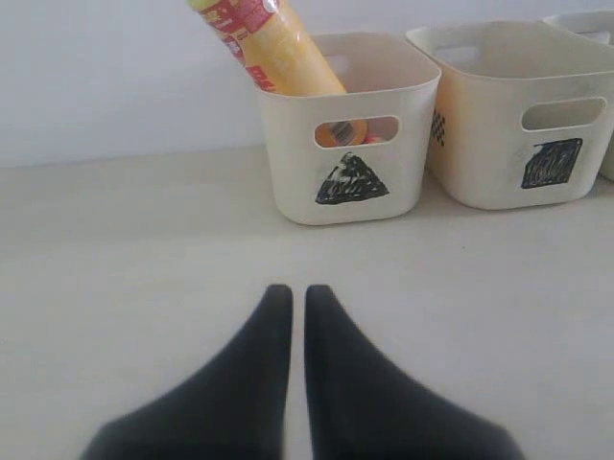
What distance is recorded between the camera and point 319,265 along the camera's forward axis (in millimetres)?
429

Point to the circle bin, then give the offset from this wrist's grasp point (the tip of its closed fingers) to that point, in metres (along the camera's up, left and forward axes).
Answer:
[587, 24], offset (0.269, -0.362, 0.494)

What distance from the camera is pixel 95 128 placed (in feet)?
2.102

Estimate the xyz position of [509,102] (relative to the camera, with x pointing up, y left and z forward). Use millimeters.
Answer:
(93, -179, 415)

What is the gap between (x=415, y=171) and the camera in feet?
1.509

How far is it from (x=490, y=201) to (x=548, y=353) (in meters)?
0.191

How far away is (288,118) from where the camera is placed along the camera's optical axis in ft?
1.348

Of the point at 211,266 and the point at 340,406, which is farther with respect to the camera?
the point at 211,266

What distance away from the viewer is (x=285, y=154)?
0.438 metres

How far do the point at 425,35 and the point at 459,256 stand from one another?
1.032ft

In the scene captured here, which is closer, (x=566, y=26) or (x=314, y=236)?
(x=314, y=236)

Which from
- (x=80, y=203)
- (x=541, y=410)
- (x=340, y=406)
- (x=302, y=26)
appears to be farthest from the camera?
(x=80, y=203)

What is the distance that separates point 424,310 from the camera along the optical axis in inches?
14.51

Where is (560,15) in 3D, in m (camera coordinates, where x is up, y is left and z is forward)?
(0.245, -0.325, 0.607)

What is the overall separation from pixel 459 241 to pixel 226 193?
276 millimetres

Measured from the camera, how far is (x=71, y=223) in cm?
53.9

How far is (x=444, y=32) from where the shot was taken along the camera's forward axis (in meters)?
0.606

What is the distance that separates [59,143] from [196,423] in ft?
2.235
